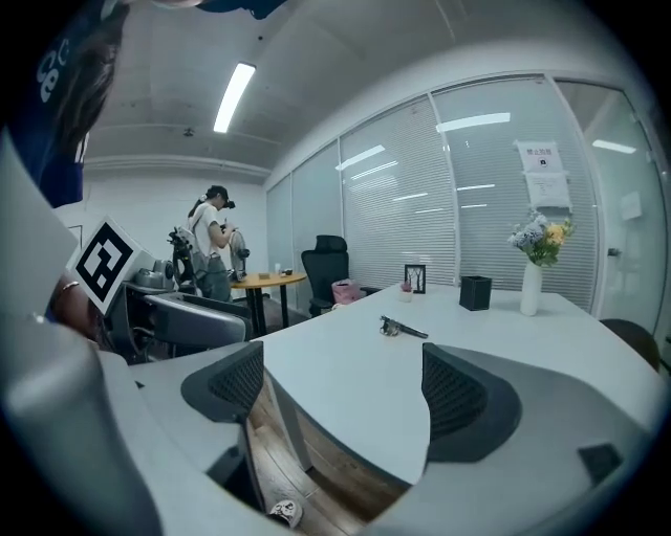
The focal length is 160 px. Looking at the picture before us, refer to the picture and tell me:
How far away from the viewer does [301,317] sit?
2.33 m

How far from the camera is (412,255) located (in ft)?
3.96

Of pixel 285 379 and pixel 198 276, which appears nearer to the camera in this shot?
pixel 285 379

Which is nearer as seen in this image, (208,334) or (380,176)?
(208,334)

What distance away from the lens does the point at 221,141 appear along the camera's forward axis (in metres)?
2.23

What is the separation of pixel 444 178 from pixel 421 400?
1.34 m

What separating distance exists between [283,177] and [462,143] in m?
2.58

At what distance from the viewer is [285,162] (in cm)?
242.9

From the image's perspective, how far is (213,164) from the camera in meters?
2.11

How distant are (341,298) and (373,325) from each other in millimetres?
938

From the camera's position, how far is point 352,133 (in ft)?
4.79

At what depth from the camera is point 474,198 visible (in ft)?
2.74

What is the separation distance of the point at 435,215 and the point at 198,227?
176.0 centimetres

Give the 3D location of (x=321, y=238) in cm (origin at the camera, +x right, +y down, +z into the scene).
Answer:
(-13.2, -26.0, 138.7)

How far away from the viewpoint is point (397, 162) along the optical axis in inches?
46.46

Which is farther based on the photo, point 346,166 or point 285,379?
point 346,166

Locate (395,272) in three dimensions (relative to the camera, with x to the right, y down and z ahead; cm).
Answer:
(51.2, 4.5, 132.0)

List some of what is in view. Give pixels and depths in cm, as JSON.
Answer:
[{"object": "clip", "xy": [401, 329], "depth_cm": 40.7}]
